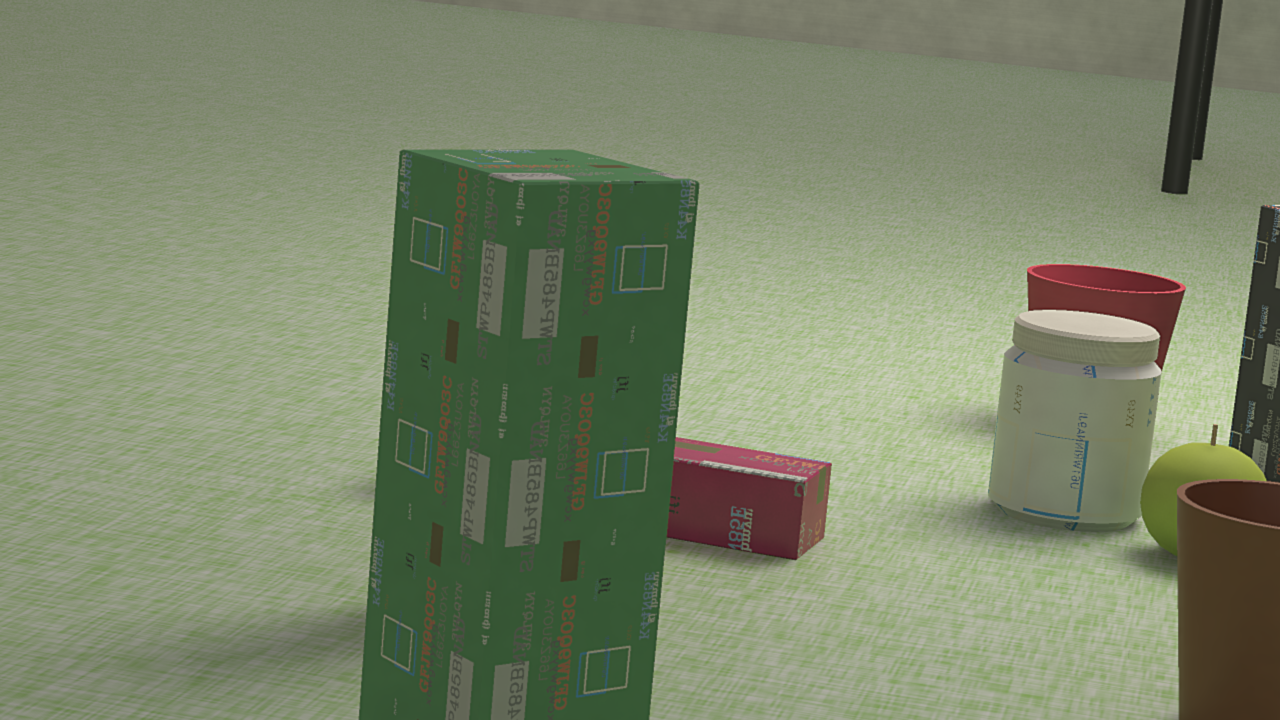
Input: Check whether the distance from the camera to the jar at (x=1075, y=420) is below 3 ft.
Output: no
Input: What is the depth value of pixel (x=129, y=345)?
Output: 5 ft
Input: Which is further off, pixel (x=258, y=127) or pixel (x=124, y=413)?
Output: pixel (x=258, y=127)
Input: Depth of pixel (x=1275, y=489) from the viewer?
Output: 3 ft
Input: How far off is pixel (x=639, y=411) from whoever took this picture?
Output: 3 ft
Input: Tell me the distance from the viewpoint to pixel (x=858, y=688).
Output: 3 ft
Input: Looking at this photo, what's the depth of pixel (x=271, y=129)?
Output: 9 ft
